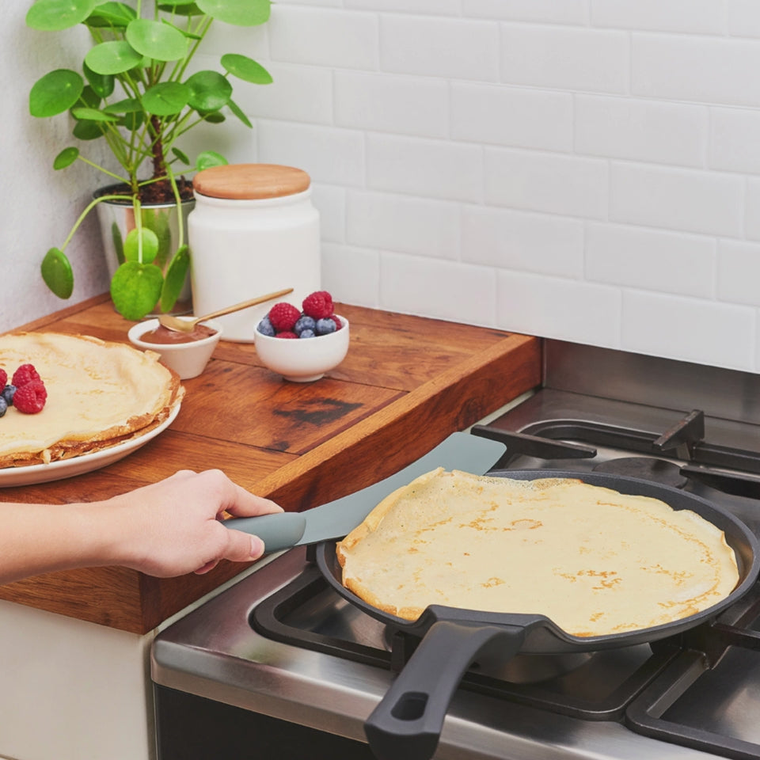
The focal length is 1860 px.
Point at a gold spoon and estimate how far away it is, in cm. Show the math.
Location: (228, 309)
Endpoints: (161, 325), (291, 290)
Span in the image = √((291 - 161)² + (325 - 290)²) = 135 px
True span ≈ 11.3 cm
Distance from the camera = focal length × true span / span in the image = 1860 × 11.3 / 135 = 155.7 cm
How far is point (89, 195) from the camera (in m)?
1.753
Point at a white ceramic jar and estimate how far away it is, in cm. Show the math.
Location: (251, 241)
Endpoints: (233, 340), (265, 164)
Span in the image = √((265 - 233)² + (340 - 164)²) = 179 px
True span ≈ 15.6 cm
Distance from the camera = focal length × true span / span in the image = 1860 × 15.6 / 179 = 162.1 cm
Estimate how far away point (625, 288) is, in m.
1.608
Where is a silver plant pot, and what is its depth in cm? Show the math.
Location: (151, 219)
Endpoints: (97, 191), (191, 290)
Span in the image = √((191 - 97)² + (290 - 191)²) = 137 px
True span ≈ 12.5 cm
Distance from the camera = focal length × true span / span in the image = 1860 × 12.5 / 137 = 169.7 cm
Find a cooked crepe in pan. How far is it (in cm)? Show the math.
Location: (537, 554)
Endpoints: (340, 541), (736, 567)
Span in the image = √((736 - 340)² + (567 - 541)²) = 397 px
True span ≈ 27.4 cm
Distance from the camera = focal length × true span / span in the image = 1860 × 27.4 / 397 = 128.4 cm
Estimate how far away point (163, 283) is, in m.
1.647
